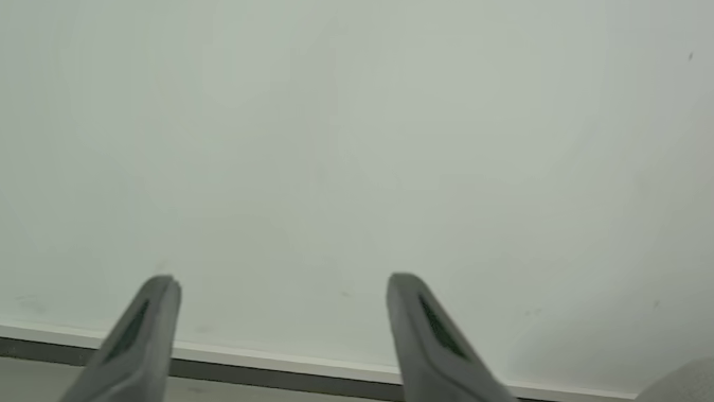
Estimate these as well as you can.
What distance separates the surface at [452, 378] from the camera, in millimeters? Roughly 79 mm from the viewpoint.
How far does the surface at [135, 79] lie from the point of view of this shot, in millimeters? 582 mm from the camera.
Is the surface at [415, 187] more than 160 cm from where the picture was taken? No
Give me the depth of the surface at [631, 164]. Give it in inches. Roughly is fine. I'd estimate 29 in.
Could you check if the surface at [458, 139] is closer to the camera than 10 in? No
